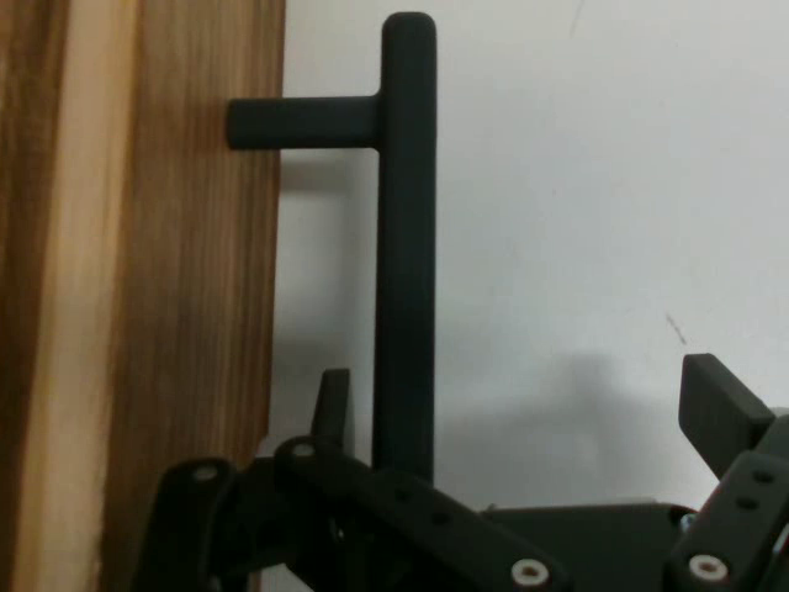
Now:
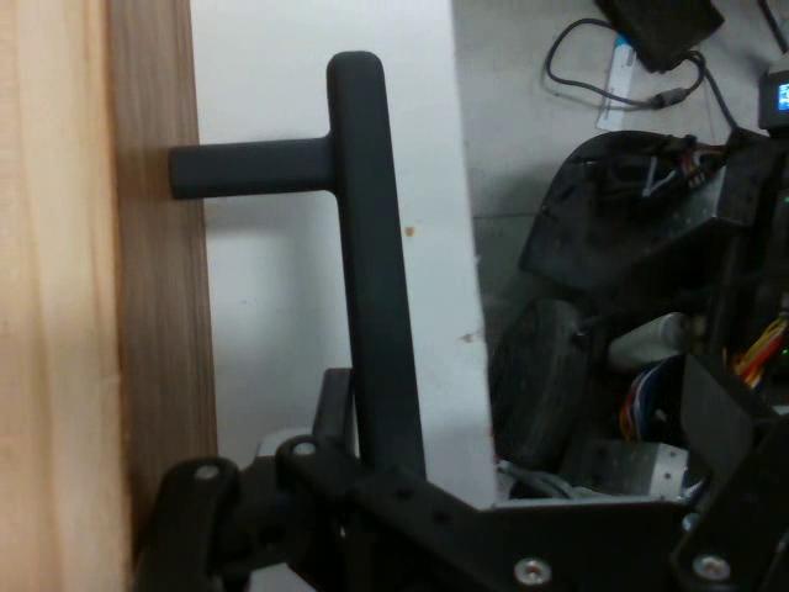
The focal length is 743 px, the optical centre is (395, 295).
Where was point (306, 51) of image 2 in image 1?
out of view
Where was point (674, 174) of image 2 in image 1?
out of view
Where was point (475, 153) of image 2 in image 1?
out of view
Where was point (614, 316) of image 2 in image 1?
out of view
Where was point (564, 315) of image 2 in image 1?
out of view
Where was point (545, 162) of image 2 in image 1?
out of view
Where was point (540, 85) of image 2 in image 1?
out of view
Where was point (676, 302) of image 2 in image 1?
out of view
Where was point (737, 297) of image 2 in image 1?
out of view
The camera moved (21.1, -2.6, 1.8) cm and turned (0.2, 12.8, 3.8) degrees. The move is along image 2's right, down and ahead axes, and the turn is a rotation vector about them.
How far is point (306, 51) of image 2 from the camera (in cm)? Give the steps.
Match in image 1: out of view, so can't triangulate
Depth: about 25.7 cm
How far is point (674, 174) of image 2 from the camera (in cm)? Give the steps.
Match in image 1: out of view, so can't triangulate
Depth: about 60.6 cm
